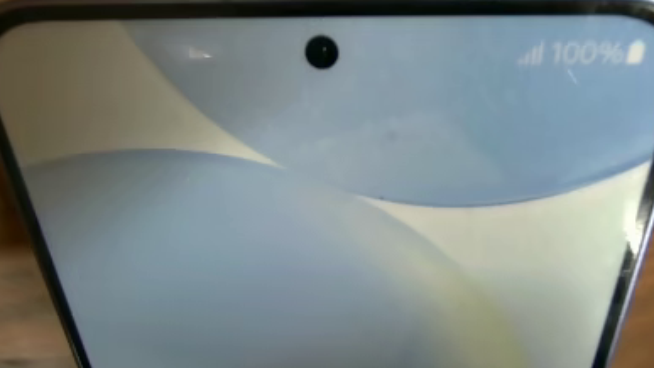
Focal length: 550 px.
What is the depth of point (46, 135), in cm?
6.5
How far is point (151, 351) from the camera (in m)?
0.080
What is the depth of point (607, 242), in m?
0.072
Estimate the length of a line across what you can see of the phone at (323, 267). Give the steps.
Real span ~ 8.1 cm
Endpoints: (41, 267), (637, 267)
Apparent span = 637 - 41 = 596 px
